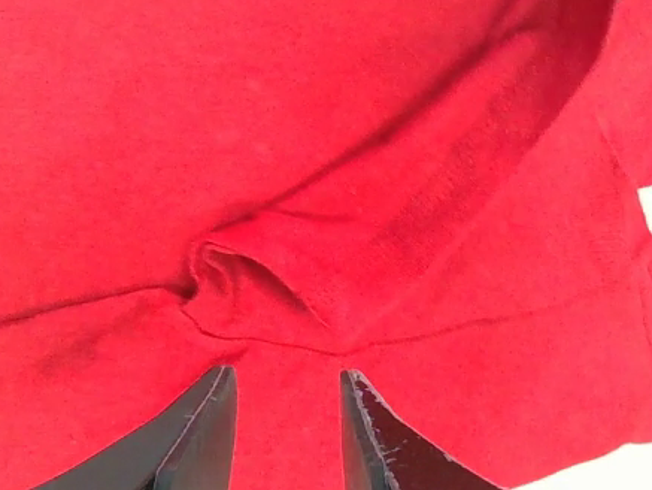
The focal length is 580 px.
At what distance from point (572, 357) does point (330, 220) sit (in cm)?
14.3

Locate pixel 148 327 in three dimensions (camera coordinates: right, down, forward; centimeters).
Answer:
(-6.4, 3.0, 20.8)

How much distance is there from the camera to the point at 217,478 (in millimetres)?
113

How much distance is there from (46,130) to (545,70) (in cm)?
19.3

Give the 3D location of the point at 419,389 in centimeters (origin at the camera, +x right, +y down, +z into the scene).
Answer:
(4.1, 6.3, 25.1)

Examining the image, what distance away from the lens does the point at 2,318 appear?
0.643 ft

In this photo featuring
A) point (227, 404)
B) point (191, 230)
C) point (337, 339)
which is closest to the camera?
point (227, 404)

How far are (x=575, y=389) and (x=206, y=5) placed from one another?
0.236 metres

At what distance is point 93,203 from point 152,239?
0.076 ft

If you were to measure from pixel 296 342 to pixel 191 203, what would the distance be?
6.7 cm

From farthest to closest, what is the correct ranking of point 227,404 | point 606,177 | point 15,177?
point 606,177, point 15,177, point 227,404

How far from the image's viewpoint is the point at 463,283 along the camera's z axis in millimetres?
249

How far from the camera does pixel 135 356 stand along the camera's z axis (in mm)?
209

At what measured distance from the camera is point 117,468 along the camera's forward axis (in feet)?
0.267

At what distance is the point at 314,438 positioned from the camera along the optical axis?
0.240 meters

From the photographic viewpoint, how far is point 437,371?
25.2 centimetres

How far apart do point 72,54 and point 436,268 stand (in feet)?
0.508

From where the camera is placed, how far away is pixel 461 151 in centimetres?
23.2

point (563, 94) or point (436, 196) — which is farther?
point (563, 94)

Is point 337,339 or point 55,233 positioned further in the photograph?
point 337,339

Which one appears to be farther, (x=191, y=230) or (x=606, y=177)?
(x=606, y=177)

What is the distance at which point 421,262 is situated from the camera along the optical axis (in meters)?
0.223

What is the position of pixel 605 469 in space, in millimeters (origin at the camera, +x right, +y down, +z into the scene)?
(149, 120, 303)
